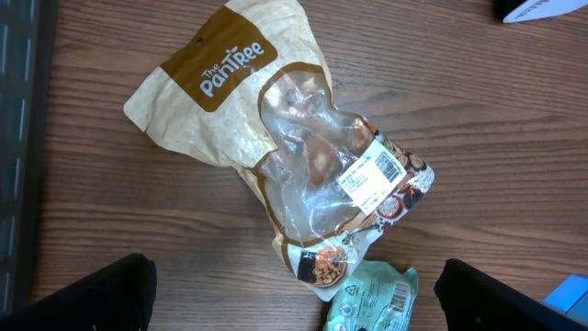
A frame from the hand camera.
the brown snack bag @ (x=231, y=105) along-axis distance ahead of gripper: 125 millimetres.
finger-to-barcode @ (x=389, y=165) gap: 162 millimetres.
the brown snack bag @ (x=231, y=105) sideways correction: Left: 41 millimetres.
